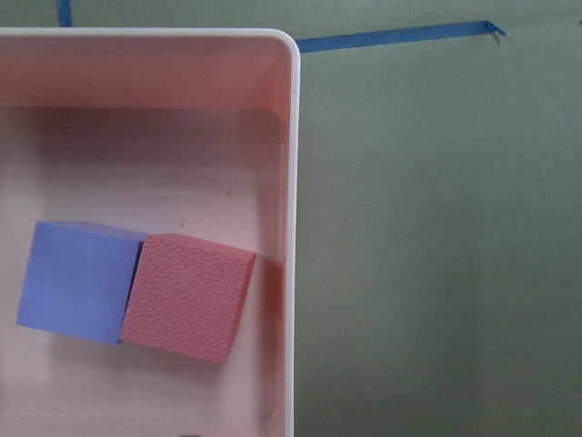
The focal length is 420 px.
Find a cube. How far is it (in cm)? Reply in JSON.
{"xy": [82, 263], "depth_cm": 24.1}
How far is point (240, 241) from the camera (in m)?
0.30
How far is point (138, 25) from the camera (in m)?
0.31
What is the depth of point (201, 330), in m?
0.24
